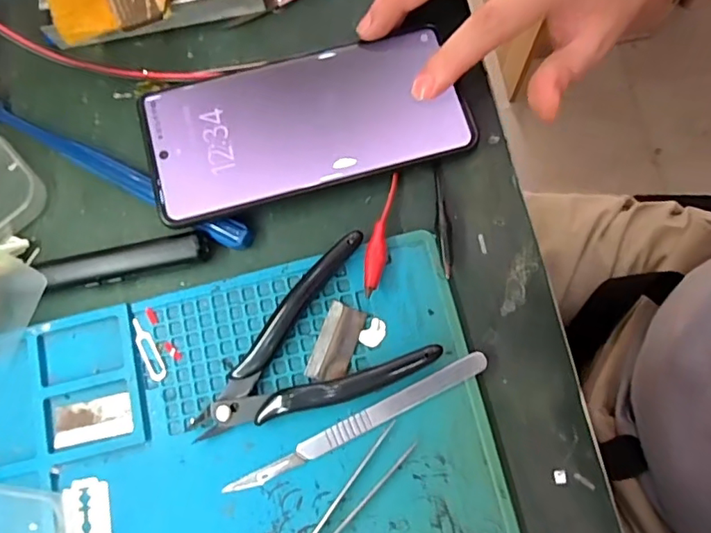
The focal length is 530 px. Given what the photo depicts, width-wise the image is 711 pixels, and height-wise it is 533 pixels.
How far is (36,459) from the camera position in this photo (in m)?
0.257

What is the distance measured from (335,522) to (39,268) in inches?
7.54

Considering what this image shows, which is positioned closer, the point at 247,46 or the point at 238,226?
the point at 238,226

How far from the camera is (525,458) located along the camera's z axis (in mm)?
247

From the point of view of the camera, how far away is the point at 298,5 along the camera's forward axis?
1.008 ft

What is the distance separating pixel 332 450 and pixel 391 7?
0.222 meters

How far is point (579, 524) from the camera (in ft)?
0.778

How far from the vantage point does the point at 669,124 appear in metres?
1.080

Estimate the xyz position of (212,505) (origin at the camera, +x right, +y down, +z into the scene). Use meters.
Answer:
(-0.067, 0.112, 0.250)

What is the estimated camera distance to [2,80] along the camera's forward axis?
313mm

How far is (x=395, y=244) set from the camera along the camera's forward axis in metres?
0.272

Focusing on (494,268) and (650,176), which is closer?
(494,268)

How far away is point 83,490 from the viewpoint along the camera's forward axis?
0.839 ft

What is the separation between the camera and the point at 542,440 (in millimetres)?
248

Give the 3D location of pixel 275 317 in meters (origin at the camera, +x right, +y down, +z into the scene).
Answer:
(-0.039, 0.025, 0.262)

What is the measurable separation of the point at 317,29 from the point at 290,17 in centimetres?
1.8

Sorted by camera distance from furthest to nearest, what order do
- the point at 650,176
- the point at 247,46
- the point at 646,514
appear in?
the point at 650,176 → the point at 646,514 → the point at 247,46

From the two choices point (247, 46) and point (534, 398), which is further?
point (247, 46)

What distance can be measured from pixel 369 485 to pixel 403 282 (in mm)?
97

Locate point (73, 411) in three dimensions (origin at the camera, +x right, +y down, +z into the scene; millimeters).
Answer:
(-140, 72, 265)

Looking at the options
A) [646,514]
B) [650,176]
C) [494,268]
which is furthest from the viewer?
[650,176]

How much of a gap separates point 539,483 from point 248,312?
160mm

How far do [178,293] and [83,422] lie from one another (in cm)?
7.7
